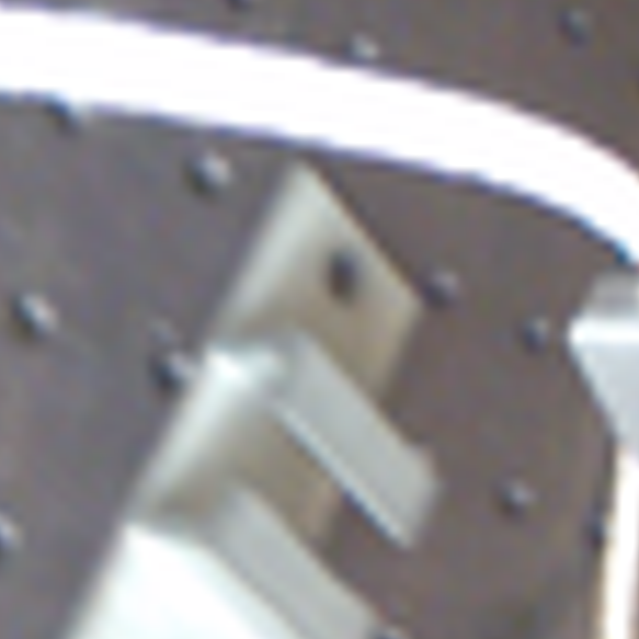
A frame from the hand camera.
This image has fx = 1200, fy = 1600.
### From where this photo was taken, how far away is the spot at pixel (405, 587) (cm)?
About 21.4 cm from the camera.

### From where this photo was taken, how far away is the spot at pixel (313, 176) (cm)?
About 20.2 cm from the camera.

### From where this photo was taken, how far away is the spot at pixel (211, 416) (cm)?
About 18.9 cm from the camera.

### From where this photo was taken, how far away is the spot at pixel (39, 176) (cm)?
About 17.7 cm from the camera.

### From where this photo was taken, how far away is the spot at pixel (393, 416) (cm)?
About 21.3 cm from the camera.

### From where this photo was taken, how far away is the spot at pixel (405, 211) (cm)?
About 21.6 cm from the camera.

